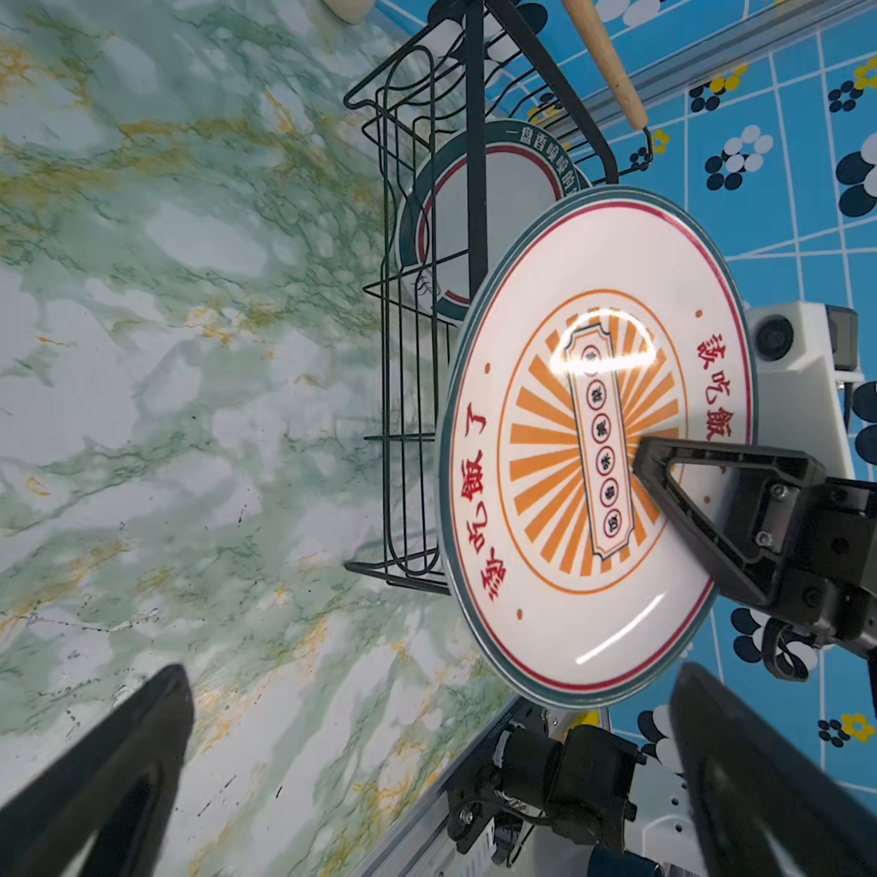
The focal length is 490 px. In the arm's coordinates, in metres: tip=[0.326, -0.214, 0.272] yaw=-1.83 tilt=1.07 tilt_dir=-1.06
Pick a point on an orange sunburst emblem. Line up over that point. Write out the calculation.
Orange sunburst emblem: pixel (571, 470)
Going straight down, the gripper lands at: (21, 584)
Gap right in the picture ≈ 0.100 m
Gap up in the picture ≈ 0.046 m
Picture right, in the arm's axes = (cos(yaw), sin(yaw)) = (cos(-1.83), sin(-1.83)) = (-0.256, -0.967)
Picture up, in the arm's axes = (-sin(yaw), cos(yaw)) = (0.967, -0.256)
Move = gap right × picture right + gap up × picture up = 0.100 × (-0.256, -0.967) + 0.046 × (0.967, -0.256) = (0.019, -0.108) m
Target = tip + move = (0.326, -0.214) + (0.019, -0.108) = (0.345, -0.322) m
Length of the move = √(0.019² + (-0.108)²) = 0.110 m
Lined up to begin with (within 0.02 m)? 0.110 ≥ 0.02, so no
